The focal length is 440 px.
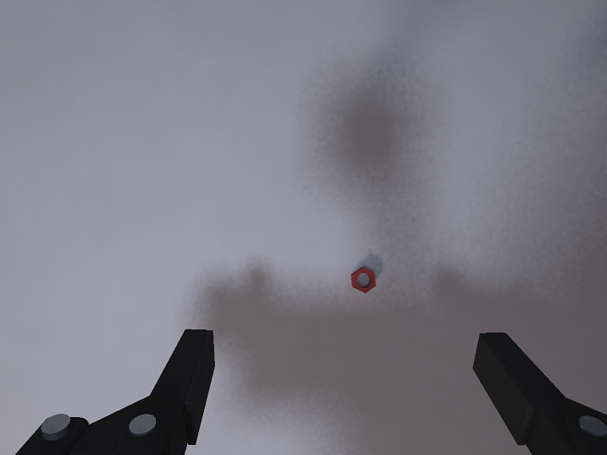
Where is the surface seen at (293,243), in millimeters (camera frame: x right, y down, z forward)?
(-4, 7, 192)

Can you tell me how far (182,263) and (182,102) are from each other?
0.070 m

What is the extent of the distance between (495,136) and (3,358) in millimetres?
234

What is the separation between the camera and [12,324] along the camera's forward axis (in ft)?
0.585

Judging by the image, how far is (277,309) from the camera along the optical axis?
0.190m

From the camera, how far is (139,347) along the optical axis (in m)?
0.183

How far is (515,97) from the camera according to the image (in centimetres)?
20.6

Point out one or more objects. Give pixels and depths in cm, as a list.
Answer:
- nut (370, 283): 19.1 cm

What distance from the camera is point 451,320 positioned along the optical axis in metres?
0.199

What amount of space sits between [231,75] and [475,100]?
0.113 m

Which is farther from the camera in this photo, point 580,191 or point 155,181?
point 580,191

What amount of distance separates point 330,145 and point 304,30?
53 mm

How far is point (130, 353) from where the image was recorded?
183 millimetres

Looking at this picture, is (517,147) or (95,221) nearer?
(95,221)

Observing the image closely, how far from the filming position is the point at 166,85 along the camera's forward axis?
0.189m

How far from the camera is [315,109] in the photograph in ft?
0.641

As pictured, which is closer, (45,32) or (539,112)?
(45,32)

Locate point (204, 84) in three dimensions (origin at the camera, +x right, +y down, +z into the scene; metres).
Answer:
(-0.043, -0.062, 0.190)
